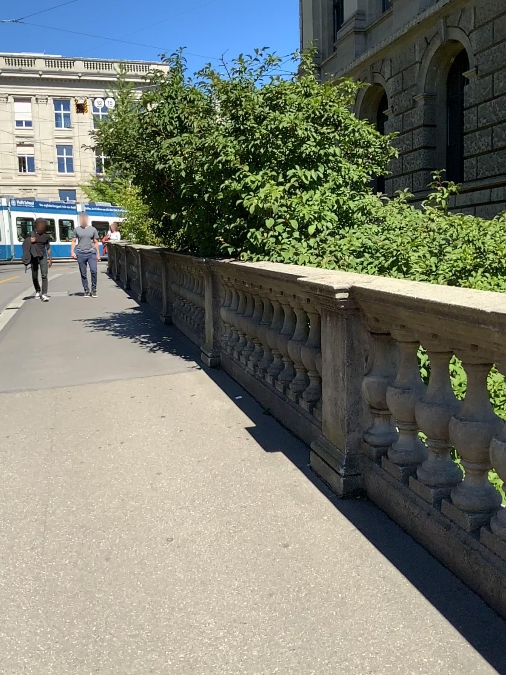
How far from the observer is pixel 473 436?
241cm

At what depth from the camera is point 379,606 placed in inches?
90.2

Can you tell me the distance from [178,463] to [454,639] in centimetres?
198

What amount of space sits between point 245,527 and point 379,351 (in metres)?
1.05

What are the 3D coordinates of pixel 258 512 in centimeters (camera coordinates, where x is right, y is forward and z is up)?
(2, 308, -83)

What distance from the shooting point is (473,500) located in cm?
245

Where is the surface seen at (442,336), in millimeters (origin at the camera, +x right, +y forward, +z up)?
(721, 2468, 5)

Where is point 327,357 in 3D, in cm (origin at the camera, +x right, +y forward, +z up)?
(39, 335, -10)

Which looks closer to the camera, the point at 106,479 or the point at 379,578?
the point at 379,578

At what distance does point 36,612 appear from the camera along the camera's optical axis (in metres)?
2.35

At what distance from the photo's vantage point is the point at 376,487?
10.0 feet

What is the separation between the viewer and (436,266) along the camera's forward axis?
4.74 metres

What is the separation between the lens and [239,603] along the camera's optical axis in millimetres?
2348

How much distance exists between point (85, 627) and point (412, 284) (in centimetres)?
177

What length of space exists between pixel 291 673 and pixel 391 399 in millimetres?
1270

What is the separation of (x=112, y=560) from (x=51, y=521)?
0.54 metres

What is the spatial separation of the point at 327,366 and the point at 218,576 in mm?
1251

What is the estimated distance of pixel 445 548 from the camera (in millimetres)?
2498

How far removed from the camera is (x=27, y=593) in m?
2.47
